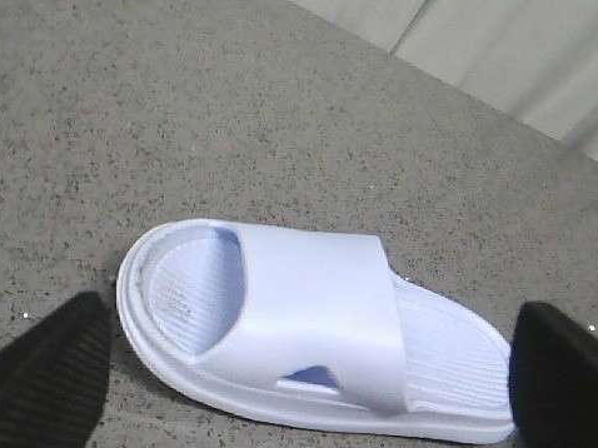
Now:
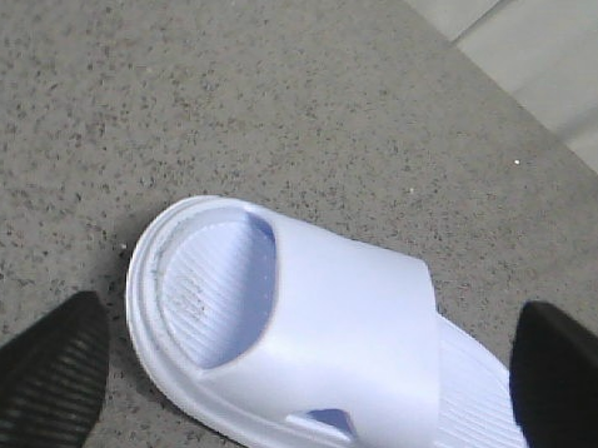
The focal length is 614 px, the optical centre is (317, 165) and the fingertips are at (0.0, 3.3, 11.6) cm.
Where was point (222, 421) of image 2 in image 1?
[223, 398]
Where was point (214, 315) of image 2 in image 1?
[200, 316]
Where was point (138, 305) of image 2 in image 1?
[130, 315]
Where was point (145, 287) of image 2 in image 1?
[132, 298]
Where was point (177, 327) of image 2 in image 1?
[167, 328]
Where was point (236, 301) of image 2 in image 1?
[218, 302]
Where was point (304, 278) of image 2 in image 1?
[269, 267]
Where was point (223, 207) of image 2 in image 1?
[191, 226]
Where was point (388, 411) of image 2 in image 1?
[361, 358]
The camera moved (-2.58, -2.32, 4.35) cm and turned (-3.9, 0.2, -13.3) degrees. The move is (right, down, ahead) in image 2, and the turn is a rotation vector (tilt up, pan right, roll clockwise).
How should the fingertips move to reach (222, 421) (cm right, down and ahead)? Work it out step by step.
Same point in image 1: (223, 398)
Lens distortion: small
With the camera's turn undone = (223, 398) rotated by (3.9, -0.2, 13.3) degrees = (178, 325)
Shift in y = 325 - 421 = -96 px
Pixels from centre = 325 - 165 = 160 px
Depth = (focal length * move down - pixels from centre * move ahead) / shift = (614 * (-2.32) - 160 * 4.35) / (-96) = (-1424.48 - 696) / (-96) = -2120.48 / (-96) = 22.1 cm
Right of the camera = (x - centre x) * depth / focal length = (222 - 317) * 22.1 / 614 = -3.4 cm
Down from the camera = (y - centre y) * depth / focal length = (421 - 165) * 22.1 / 614 = 9.2 cm
Offset = (right, down, depth) - fingertips = (-3.4, 9.2, 22.1) - (0.0, 3.3, 11.6) = (-3.4, 5.9, 10.5) cm
Between the fingers? no
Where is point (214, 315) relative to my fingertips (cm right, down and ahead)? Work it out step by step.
Same point in image 1: (200, 316)
Lens distortion: small
With the camera's turn undone = (200, 316) rotated by (3.9, -0.2, 13.3) degrees = (173, 242)
Shift in y = 242 - 315 = -73 px
Pixels from centre = 242 - 165 = 77 px
Depth = (focal length * move down - pixels from centre * move ahead) / shift = (614 * (-2.32) - 77 * 4.35) / (-73) = (-1424.48 - 334.95) / (-73) = -1759.43 / (-73) = 24.1 cm
Right of the camera = (x - centre x) * depth / focal length = (214 - 317) * 24.1 / 614 = -4.0 cm
Down from the camera = (y - centre y) * depth / focal length = (315 - 165) * 24.1 / 614 = 5.9 cm
Offset = (right, down, depth) - fingertips = (-4.0, 5.9, 24.1) - (0.0, 3.3, 11.6) = (-4.0, 2.6, 12.5) cm
Between the fingers? no
